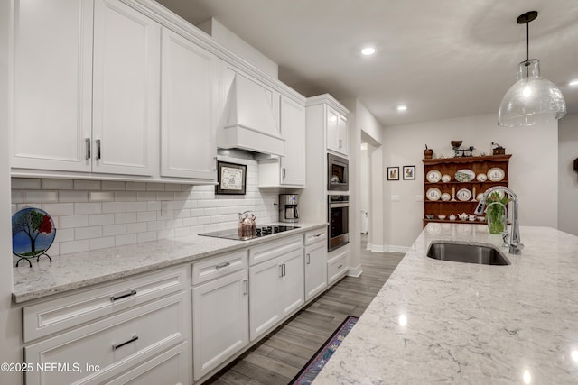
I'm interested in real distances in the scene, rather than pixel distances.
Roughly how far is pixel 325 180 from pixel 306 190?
29 cm

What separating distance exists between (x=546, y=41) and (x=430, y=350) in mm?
3408

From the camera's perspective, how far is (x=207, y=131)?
2168 mm

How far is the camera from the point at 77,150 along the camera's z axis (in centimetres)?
144

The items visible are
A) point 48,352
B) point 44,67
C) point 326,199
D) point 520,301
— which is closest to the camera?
point 520,301

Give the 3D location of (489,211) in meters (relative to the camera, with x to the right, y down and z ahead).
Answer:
(1.71, 0.16, 2.33)

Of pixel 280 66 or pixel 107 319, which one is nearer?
pixel 107 319

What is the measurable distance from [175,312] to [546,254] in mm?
2144

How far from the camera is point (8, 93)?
105 centimetres

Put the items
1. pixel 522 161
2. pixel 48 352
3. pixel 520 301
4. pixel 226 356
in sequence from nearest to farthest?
1. pixel 520 301
2. pixel 48 352
3. pixel 226 356
4. pixel 522 161

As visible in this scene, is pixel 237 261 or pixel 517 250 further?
pixel 237 261

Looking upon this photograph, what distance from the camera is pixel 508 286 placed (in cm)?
103

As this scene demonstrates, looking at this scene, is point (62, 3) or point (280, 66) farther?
point (280, 66)

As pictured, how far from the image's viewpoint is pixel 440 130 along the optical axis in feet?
17.8

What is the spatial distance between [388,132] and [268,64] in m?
3.80

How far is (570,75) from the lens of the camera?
3.33 m

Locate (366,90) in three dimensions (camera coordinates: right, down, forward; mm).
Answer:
(1102, -1457, 3910)

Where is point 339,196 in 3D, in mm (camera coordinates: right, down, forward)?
(689, 50, 3764)

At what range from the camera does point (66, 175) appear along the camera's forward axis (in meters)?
1.40

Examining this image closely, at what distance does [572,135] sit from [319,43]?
5.17 metres

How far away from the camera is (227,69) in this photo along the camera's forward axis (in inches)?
92.2

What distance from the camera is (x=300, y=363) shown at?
205 cm

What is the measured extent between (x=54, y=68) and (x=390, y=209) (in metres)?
5.75
